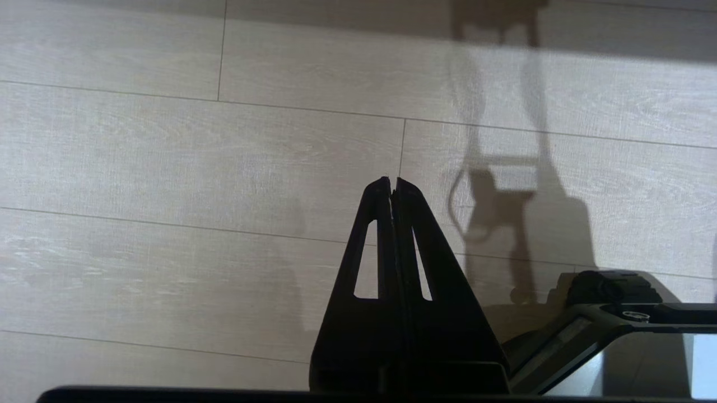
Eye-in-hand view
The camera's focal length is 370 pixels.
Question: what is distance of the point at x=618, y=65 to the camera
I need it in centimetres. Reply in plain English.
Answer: 53.7 centimetres or so.

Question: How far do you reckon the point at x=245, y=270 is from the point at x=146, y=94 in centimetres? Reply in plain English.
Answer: Approximately 31.2 centimetres.

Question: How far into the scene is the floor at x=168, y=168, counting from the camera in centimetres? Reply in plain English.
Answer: 56.4 centimetres or so.

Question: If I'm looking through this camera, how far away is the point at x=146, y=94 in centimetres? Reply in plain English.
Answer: It's roughly 55.9 centimetres from the lens.

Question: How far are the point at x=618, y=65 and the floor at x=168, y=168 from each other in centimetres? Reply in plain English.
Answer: About 69.8 centimetres, straight-line.

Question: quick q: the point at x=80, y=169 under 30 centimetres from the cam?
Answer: No.

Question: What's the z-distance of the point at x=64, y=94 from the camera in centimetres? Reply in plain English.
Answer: Roughly 56.2 centimetres.

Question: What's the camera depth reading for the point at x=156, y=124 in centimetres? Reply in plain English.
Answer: That's 56.1 centimetres.

